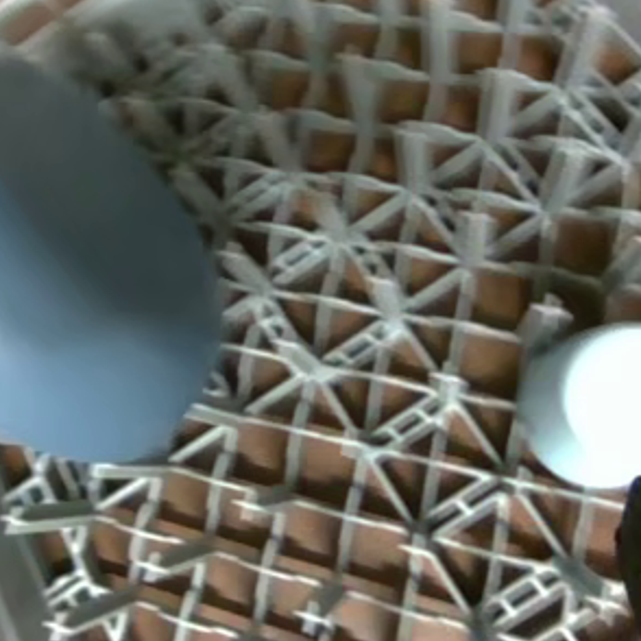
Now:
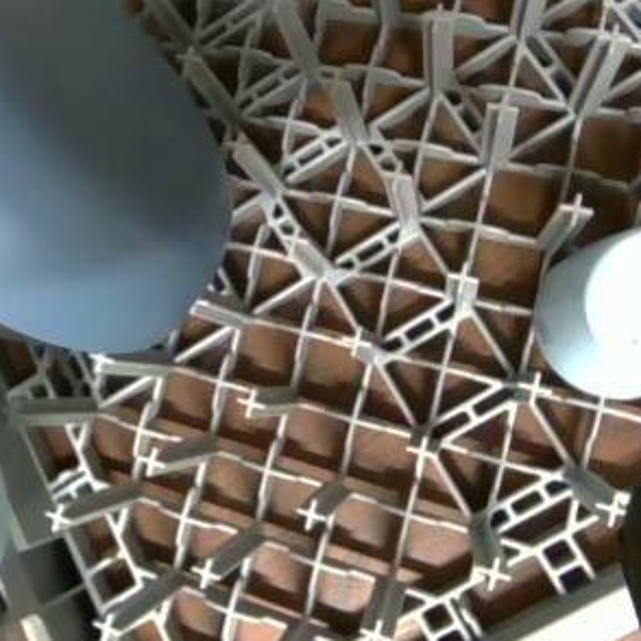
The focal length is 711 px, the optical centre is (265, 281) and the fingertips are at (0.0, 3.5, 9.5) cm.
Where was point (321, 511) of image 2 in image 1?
[318, 611]
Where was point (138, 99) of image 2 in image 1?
[132, 213]
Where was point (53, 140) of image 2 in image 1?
[56, 260]
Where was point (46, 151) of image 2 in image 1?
[50, 270]
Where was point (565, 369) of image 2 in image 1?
[550, 460]
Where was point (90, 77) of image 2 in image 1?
[92, 201]
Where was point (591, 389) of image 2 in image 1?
[576, 479]
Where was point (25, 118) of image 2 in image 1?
[30, 241]
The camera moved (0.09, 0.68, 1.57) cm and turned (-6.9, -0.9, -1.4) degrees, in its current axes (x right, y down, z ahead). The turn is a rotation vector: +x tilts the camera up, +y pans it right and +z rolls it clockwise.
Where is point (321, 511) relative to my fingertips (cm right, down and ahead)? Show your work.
In image 1: (318, 611)
Lens distortion: small
Without the rotation = (318, 611) rotated by (6.9, 0.9, 1.4) degrees = (320, 514)
Disparity in y = 514 - 511 = 3 px, too small to triangulate
Depth by eye ~ 31.2 cm
Right of the camera = (x - centre x) * depth / focal length = (321 - 265) * 31.2 / 711 = 2.5 cm
Down from the camera = (y - centre y) * depth / focal length = (511 - 281) * 31.2 / 711 = 10.1 cm
Offset = (right, down, depth) - fingertips = (2.5, 10.1, 31.2) - (0.0, 3.5, 9.5) = (2.5, 6.6, 21.7) cm
Is that point where the fingertips would close? no
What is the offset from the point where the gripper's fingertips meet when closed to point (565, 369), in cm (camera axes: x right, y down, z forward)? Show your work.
In image 1: (550, 460)
Lens distortion: small
Without the rotation = (550, 460) rotated by (6.9, 0.9, 1.4) degrees = (553, 379)
Disparity in x = 553 - 565 = -12 px
Pixels from centre = 553 - 265 = 288 px
Depth = (focal length * move right - pixels from centre * move ahead) / disparity = (711 * 0.09 - 288 * 1.57) / (-12) = (63.99 - 452.16) / (-12) = -388.17 / (-12) = 32.3 cm
Right of the camera = (x - centre x) * depth / focal length = (565 - 265) * 32.3 / 711 = 13.6 cm
Down from the camera = (y - centre y) * depth / focal length = (369 - 281) * 32.3 / 711 = 4.0 cm
Offset = (right, down, depth) - fingertips = (13.6, 4.0, 32.3) - (0.0, 3.5, 9.5) = (13.6, 0.5, 22.8) cm
Is that point where the fingertips would close? no
